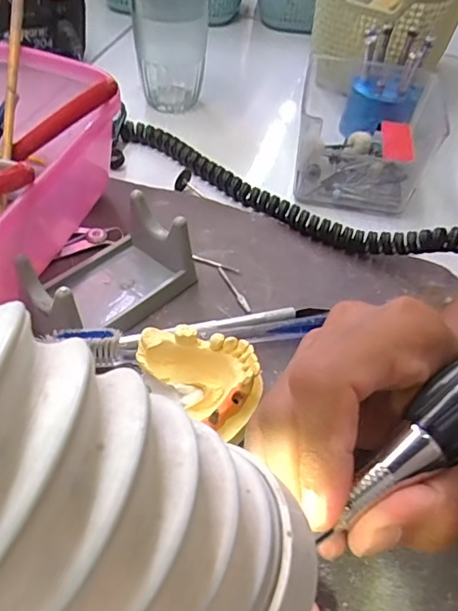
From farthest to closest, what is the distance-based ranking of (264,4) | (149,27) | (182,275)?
(264,4) → (149,27) → (182,275)

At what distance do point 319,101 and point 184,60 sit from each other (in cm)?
12.2

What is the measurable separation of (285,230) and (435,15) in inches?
9.11

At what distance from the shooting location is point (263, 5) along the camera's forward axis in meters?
0.658

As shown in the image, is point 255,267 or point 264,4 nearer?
point 255,267

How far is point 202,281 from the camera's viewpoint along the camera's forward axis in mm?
319

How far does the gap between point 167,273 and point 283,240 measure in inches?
3.59

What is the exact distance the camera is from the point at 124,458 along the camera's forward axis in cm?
6.8

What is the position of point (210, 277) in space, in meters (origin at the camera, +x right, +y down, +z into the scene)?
(-0.012, -0.012, 0.322)

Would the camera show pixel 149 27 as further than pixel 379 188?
Yes

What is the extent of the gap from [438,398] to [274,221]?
0.238m

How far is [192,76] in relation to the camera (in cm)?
48.0

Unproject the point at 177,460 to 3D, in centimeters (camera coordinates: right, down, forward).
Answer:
(-0.9, 2.7, 7.8)

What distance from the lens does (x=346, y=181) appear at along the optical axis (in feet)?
1.332

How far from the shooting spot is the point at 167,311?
0.969ft

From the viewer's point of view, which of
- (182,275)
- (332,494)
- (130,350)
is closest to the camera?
(332,494)

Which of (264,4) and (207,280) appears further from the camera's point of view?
(264,4)

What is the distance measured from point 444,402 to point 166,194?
0.280 meters

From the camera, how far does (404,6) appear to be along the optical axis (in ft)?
1.508

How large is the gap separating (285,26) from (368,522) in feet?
1.992

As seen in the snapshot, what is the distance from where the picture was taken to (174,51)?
18.10 inches

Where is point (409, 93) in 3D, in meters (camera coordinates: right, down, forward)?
(0.139, -0.152, 0.435)

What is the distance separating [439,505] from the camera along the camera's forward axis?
0.443 feet
